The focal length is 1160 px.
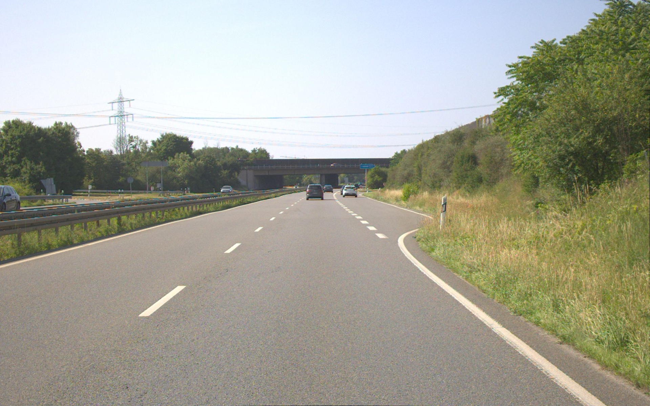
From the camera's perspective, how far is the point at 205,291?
1628 cm

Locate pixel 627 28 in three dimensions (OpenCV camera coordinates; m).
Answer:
(9.66, -5.36, 36.81)

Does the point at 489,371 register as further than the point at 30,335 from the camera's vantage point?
No

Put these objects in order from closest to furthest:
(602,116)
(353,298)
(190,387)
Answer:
1. (190,387)
2. (353,298)
3. (602,116)

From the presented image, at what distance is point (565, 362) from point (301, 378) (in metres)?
2.41

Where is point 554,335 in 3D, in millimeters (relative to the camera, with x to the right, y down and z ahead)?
(2347, 1381, 11770)

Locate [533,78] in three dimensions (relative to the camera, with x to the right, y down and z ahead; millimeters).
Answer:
(8239, -4693, 45427)

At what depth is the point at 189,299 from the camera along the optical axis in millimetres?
15088

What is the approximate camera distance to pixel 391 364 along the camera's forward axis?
988 centimetres

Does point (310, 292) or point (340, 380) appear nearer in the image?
point (340, 380)

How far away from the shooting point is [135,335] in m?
11.7

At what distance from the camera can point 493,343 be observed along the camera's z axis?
11.2 meters

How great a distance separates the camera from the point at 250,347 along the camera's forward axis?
10781mm

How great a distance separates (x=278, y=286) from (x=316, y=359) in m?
7.07

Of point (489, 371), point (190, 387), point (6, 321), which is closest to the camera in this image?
point (190, 387)

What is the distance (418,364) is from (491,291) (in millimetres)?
6434

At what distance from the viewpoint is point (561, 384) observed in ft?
29.2

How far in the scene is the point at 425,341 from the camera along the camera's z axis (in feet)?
37.2

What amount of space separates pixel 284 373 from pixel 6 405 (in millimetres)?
2349

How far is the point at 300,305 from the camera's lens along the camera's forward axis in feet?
48.5

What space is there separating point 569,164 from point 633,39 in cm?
626

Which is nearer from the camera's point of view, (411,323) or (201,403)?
(201,403)

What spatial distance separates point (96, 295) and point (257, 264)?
6.35 metres
